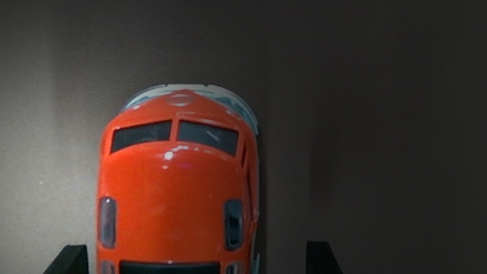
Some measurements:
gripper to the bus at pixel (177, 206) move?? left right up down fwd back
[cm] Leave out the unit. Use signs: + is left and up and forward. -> (+0.3, +3.4, -3.8)
